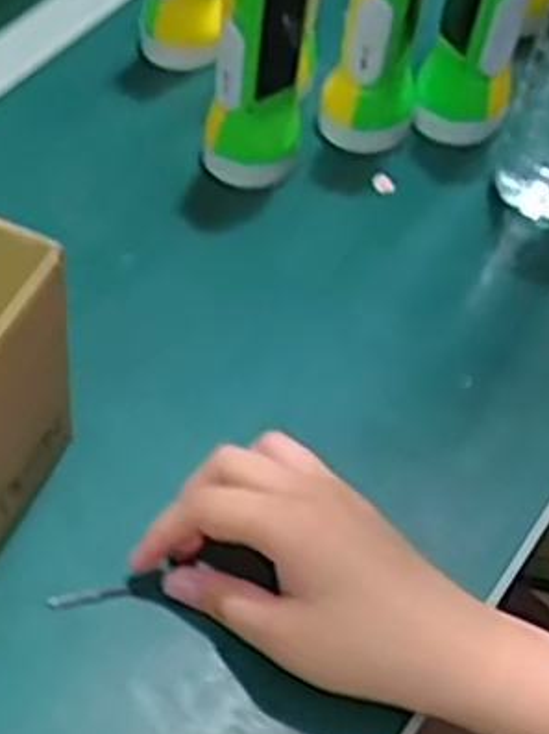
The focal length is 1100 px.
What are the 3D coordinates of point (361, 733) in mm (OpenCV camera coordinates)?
(34, 140, 415)

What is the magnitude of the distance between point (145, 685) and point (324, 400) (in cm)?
18.5

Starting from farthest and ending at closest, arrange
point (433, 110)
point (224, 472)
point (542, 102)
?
1. point (433, 110)
2. point (542, 102)
3. point (224, 472)

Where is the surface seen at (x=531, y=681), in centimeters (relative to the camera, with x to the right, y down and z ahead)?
(9.4, 11.6, 40.8)

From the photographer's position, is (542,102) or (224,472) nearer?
(224,472)

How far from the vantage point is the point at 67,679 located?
16.43 inches

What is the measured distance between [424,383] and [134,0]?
303 millimetres

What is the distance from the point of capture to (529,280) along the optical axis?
1.974ft

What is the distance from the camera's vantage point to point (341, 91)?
2.124 ft

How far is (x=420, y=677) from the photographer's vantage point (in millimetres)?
407

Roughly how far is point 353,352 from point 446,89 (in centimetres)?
18.9

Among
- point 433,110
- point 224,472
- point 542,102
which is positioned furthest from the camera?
point 433,110

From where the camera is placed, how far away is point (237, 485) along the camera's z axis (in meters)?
0.429

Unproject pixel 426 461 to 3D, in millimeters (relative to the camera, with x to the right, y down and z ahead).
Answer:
(72, 47, 542)

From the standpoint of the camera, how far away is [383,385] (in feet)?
1.813

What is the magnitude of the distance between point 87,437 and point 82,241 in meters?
0.126

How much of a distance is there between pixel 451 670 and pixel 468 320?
0.701 feet

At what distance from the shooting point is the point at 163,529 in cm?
43.4

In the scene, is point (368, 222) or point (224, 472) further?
point (368, 222)

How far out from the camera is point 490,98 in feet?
2.167

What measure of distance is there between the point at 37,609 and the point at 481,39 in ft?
1.268

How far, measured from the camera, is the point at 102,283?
23.30 inches

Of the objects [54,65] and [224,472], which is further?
[54,65]
